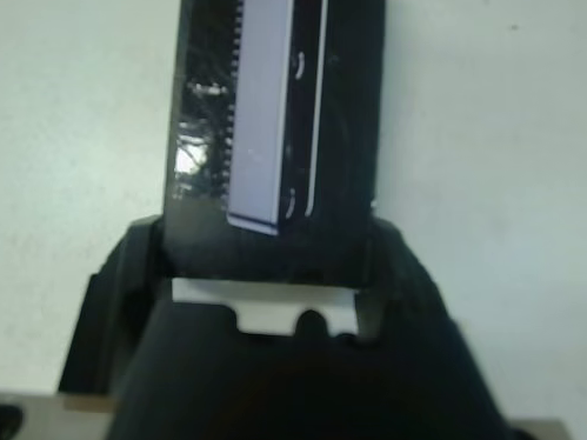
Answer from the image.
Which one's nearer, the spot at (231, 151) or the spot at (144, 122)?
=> spot at (231, 151)
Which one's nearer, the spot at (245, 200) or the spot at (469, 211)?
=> spot at (245, 200)
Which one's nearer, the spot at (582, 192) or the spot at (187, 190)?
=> spot at (187, 190)
